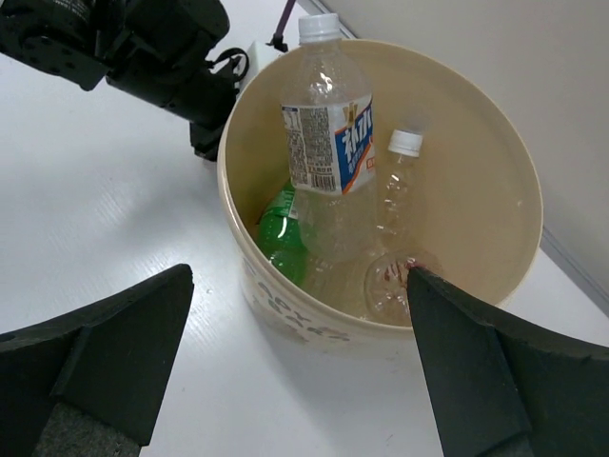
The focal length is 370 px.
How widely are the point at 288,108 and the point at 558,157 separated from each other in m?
0.422

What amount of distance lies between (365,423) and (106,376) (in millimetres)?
391

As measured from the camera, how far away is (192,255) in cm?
45.3

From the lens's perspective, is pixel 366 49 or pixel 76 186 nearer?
pixel 366 49

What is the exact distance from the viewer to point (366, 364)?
1.447 feet

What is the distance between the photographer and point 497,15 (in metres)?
0.471

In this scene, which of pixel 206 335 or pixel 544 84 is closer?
pixel 206 335

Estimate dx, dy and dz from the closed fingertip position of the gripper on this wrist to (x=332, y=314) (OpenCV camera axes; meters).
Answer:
(0.017, 0.032, 0.067)

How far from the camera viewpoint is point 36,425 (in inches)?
2.68

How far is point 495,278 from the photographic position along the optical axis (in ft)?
0.900

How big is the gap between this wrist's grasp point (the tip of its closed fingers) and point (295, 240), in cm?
22.2

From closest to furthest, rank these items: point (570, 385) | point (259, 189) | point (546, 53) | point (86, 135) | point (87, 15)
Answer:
1. point (570, 385)
2. point (87, 15)
3. point (259, 189)
4. point (546, 53)
5. point (86, 135)

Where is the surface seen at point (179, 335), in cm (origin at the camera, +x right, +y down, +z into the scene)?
(-5.0, 4.1, 13.8)

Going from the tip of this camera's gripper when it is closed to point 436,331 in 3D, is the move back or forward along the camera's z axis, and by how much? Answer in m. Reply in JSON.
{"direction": "back", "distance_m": 0.034}

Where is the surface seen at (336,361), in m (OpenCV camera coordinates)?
(0.027, 0.158, 0.435)

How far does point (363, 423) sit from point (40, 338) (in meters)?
0.408

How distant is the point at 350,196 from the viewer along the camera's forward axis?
309 mm

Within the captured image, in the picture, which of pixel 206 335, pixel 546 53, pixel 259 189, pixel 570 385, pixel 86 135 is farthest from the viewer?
pixel 86 135

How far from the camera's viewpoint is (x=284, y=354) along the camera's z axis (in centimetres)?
42.8

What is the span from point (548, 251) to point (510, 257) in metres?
0.368

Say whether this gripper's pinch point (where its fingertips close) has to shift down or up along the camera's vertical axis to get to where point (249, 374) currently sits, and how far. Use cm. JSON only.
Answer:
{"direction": "down", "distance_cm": 14.6}

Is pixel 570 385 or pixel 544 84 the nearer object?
pixel 570 385

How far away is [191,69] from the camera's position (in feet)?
1.079

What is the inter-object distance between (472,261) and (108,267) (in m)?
0.390

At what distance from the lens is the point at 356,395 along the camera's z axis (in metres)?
0.425

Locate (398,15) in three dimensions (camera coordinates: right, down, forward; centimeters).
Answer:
(13.4, -33.1, 58.4)
